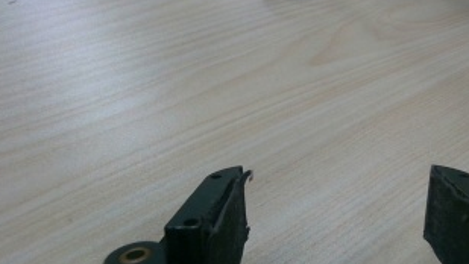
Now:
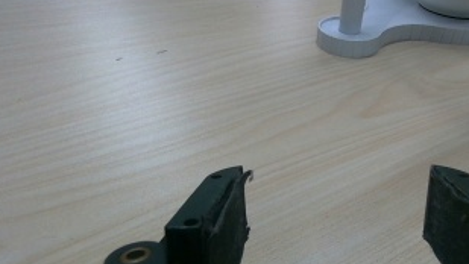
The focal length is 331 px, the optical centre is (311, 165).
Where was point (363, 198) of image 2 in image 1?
[309, 157]
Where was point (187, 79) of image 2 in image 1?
[102, 27]
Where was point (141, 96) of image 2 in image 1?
[42, 48]
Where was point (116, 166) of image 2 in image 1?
[5, 136]
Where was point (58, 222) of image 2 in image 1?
out of view
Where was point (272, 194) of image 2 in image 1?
[203, 160]
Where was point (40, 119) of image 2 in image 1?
out of view
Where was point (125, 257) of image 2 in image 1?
on the gripper
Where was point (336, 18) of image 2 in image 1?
out of view
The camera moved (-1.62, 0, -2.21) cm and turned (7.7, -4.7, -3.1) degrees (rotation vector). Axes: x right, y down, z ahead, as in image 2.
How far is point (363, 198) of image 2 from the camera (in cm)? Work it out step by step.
In image 1: (309, 157)
Lens distortion: small
Corrected for the turn = (309, 157) rotated by (-7.7, 4.7, 3.1) degrees = (336, 202)
Parallax in x = 336 - 363 = -27 px
Pixels from centre = 336 - 311 = 25 px
Depth = (focal length * move right - pixels from centre * move ahead) / parallax = (331 * (-1.62) - 25 * (-2.21)) / (-27) = (-536.22 - (-55.25)) / (-27) = -480.97 / (-27) = 17.8 cm
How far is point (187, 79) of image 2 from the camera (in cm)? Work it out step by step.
In image 1: (102, 27)
Lens distortion: small
Corrected for the turn = (102, 27) rotated by (-7.7, 4.7, 3.1) degrees = (152, 72)
Parallax in x = 152 - 187 = -35 px
Pixels from centre = 152 - 311 = -159 px
Depth = (focal length * move right - pixels from centre * move ahead) / parallax = (331 * (-1.62) - (-159) * (-2.21)) / (-35) = (-536.22 - 351.39) / (-35) = -887.61 / (-35) = 25.4 cm
